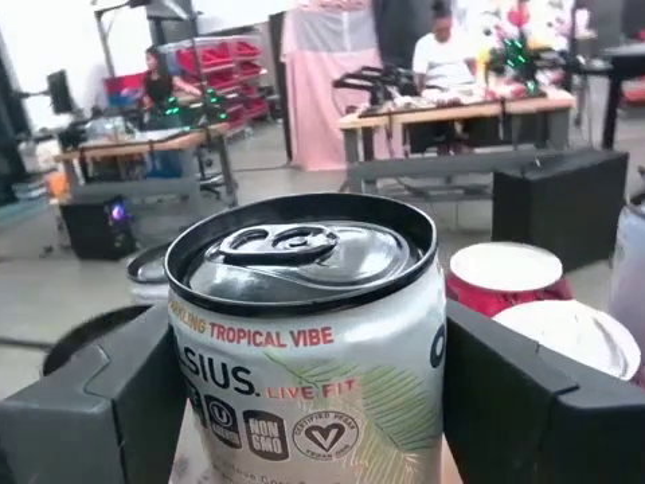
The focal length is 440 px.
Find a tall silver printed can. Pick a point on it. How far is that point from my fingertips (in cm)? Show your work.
Where the fingertips would meet: pixel (315, 314), depth ≈ 10.9 cm
Tall silver printed can: pixel (307, 307), depth ≈ 6.7 cm
Forward = object depth - fingertip depth = 6.7 - 10.9 = -4.2 cm
Right of the fingertips ≈ -0.5 cm
Down from the fingertips ≈ -0.8 cm
Distance = sqrt(forward^2 + right^2 + down^2) = sqrt((-4.2)^2 + (-0.5)^2 + (-0.8)^2) = 4.3 cm
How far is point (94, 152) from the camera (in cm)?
313.7
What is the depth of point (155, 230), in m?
3.557
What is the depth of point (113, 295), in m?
2.838
